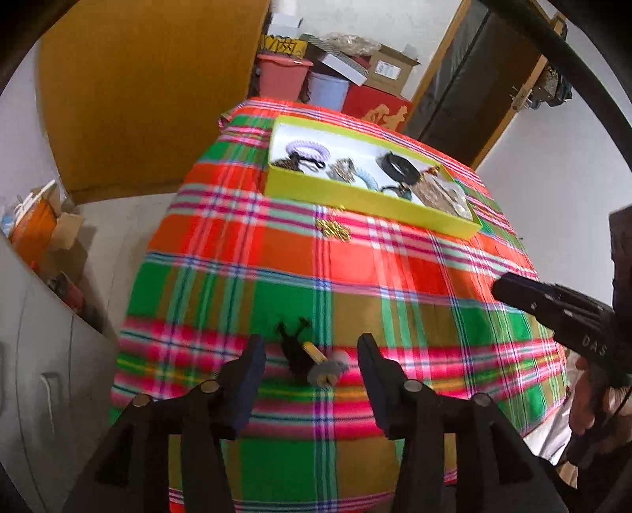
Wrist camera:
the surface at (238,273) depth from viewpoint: 0.17m.
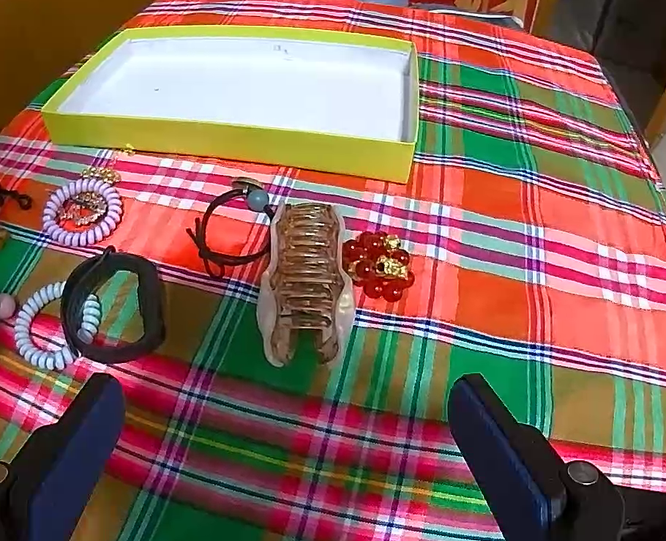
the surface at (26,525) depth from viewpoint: 0.05m.
